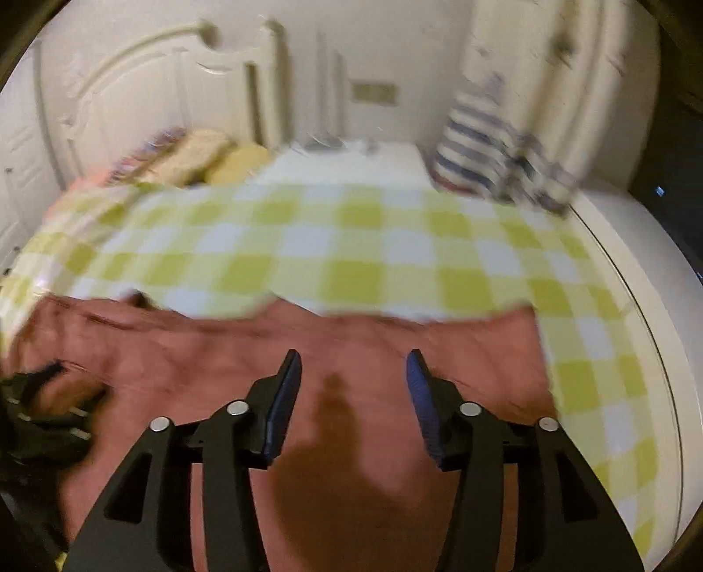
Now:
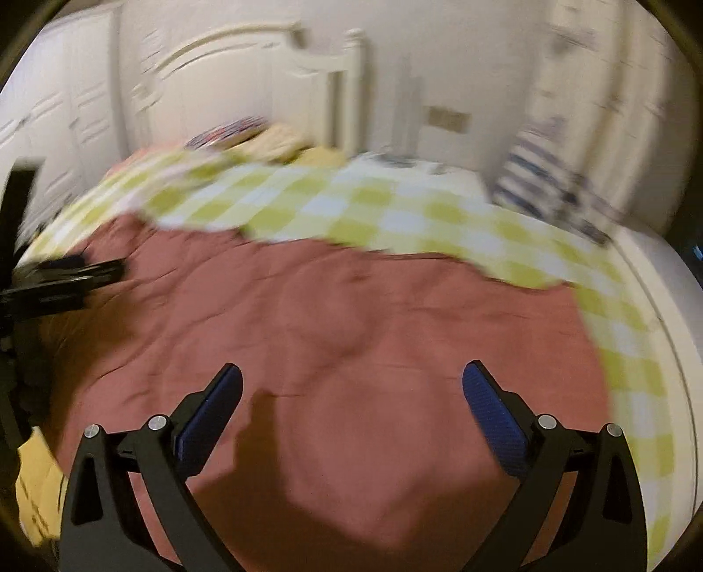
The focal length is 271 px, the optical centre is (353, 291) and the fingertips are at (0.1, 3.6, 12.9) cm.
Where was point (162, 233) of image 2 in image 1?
[77, 310]
